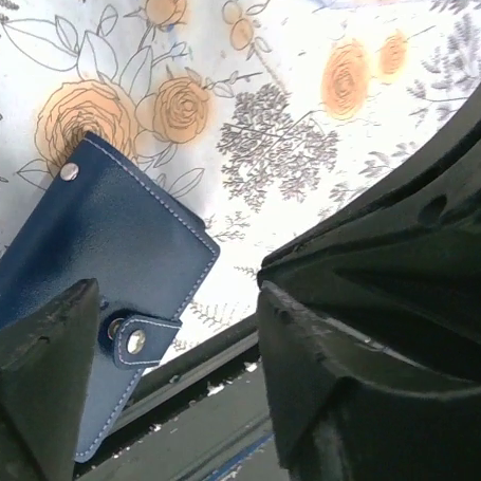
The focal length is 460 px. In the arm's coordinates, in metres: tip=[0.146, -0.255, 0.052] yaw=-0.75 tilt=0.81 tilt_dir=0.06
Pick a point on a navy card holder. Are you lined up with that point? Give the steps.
Navy card holder: pixel (108, 232)
Going straight down, the gripper lands at: (131, 262)
Offset right in the image ≈ -0.009 m
Offset up in the image ≈ 0.014 m
Image right, in the arm's axes = (cos(yaw), sin(yaw)) = (cos(-0.75), sin(-0.75)) = (0.732, -0.682)
Image up, in the arm's axes = (-sin(yaw), cos(yaw)) = (0.682, 0.732)
Move = offset right · image right + offset up · image up = -0.009 · (0.732, -0.682) + 0.014 · (0.682, 0.732) = (0.003, 0.016) m
Target = tip + move = (0.146, -0.255) + (0.003, 0.016) = (0.149, -0.239) m
Distance to move = √(0.003² + 0.016²) = 0.016 m
Lined up (within 0.02 m)? 0.016 < 0.02, so yes
